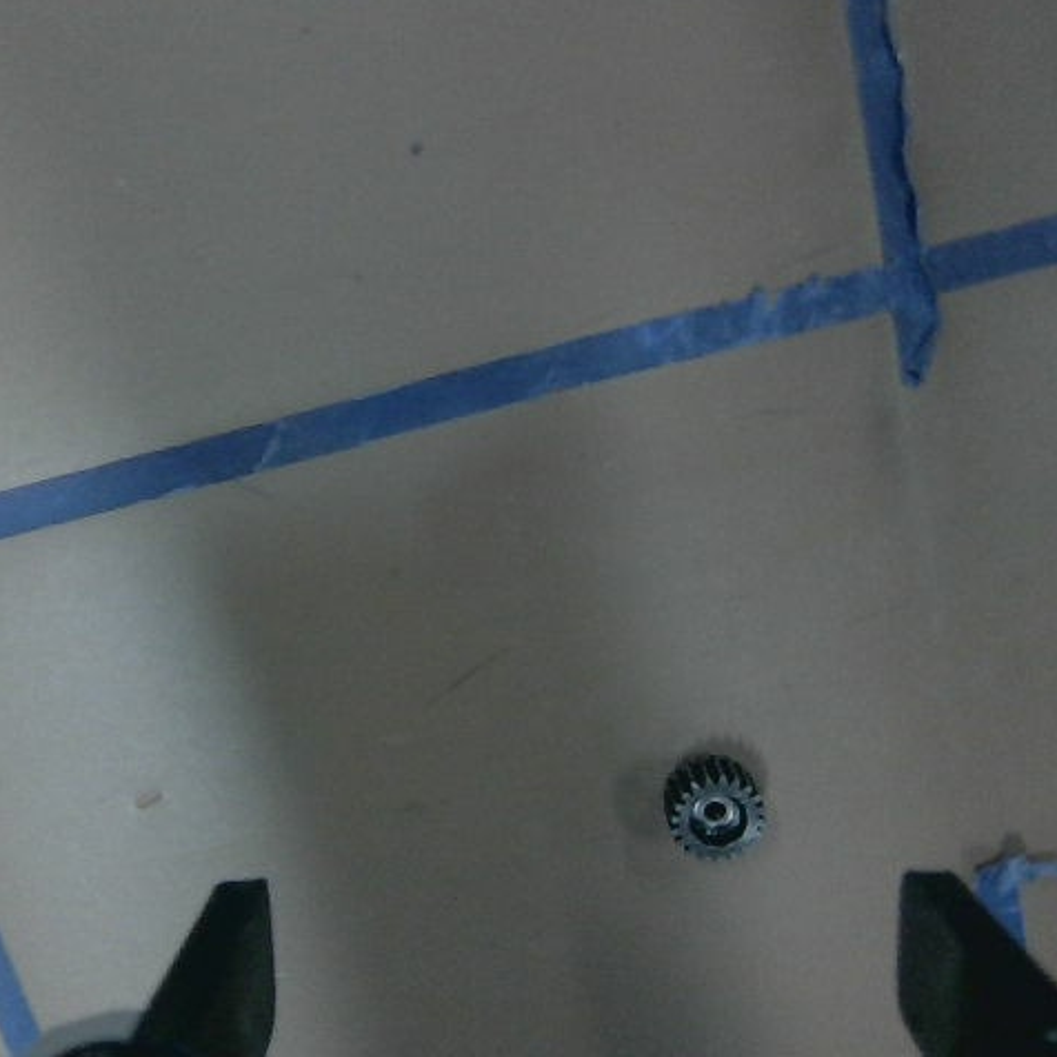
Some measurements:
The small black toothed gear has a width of 2 centimetres.
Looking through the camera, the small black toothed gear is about 23 centimetres away.
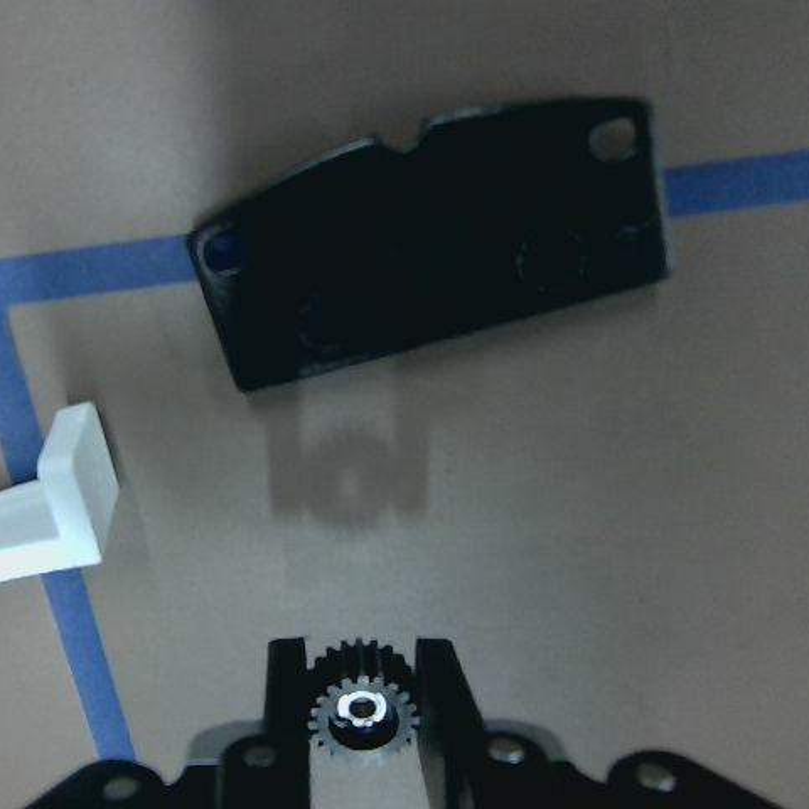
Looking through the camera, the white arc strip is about 16 centimetres away.
